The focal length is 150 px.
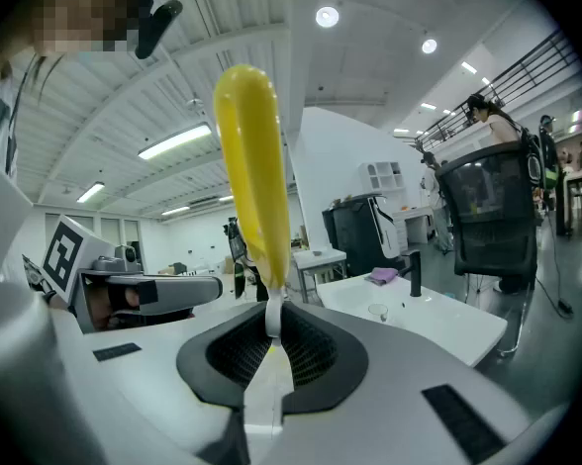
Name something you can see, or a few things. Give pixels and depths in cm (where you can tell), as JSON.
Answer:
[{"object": "black mesh chair", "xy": [491, 211]}, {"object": "purple cloth", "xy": [384, 275], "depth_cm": 68.4}, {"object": "cup", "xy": [377, 312], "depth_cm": 49.4}]

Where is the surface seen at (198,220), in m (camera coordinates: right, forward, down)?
(-2.918, 4.218, -0.378)

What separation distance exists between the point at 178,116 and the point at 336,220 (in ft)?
8.819

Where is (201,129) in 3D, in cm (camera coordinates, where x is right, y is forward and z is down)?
(-107.9, 141.0, -126.5)

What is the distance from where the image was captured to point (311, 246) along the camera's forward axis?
2164mm

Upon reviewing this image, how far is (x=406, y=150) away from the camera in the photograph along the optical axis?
9.828 ft

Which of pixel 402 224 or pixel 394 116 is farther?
pixel 394 116

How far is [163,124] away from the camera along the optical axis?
145.9cm

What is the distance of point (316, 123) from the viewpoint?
9.380ft

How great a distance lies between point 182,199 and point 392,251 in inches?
205.86

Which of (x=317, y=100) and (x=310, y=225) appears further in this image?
(x=317, y=100)

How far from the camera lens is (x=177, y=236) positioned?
416.7 cm

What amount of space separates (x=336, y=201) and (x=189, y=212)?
4.539 m

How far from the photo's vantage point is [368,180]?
9.089 ft

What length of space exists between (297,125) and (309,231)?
5.286 feet

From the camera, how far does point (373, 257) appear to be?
5.324 feet

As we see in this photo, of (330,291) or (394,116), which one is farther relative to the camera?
(394,116)

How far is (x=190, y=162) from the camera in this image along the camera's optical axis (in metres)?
2.424
